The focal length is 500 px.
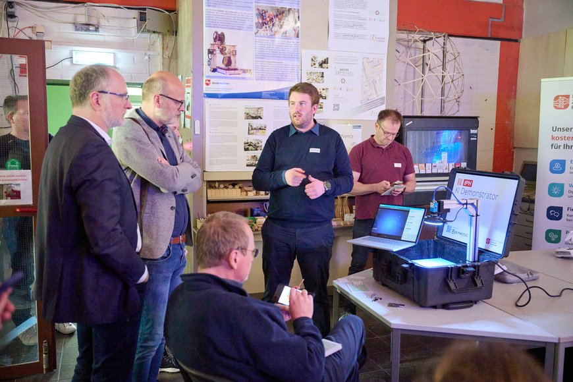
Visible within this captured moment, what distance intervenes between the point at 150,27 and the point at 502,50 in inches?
168

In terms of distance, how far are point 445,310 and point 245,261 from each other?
107 centimetres

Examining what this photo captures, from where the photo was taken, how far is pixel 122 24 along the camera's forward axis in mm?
4750

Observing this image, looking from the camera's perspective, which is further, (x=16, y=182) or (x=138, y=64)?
(x=138, y=64)

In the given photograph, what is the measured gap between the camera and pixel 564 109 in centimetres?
507

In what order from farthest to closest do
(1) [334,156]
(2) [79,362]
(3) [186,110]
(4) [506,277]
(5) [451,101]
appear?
(5) [451,101] > (3) [186,110] > (1) [334,156] > (4) [506,277] > (2) [79,362]

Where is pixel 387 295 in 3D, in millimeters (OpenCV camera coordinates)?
(482, 497, 2369)

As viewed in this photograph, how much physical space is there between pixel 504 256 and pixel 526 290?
22cm

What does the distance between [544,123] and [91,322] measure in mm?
4975

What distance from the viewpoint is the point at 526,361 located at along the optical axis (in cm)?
264

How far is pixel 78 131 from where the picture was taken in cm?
190

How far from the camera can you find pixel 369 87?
14.7 ft

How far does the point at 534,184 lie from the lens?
602 centimetres

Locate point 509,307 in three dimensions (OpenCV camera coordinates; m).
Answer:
(1.01, 0.53, 2.26)

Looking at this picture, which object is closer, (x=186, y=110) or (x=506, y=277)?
(x=506, y=277)

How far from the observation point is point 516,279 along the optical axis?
8.65 feet

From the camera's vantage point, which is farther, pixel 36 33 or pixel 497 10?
pixel 497 10

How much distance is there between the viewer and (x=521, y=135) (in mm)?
6184

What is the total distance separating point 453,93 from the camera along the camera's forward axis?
5.96 meters

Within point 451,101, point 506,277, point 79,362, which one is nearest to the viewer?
point 79,362

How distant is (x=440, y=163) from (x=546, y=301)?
9.31ft

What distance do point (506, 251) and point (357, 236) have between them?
1.47m

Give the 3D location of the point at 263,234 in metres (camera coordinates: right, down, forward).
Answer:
(-0.15, 0.27, 3.16)
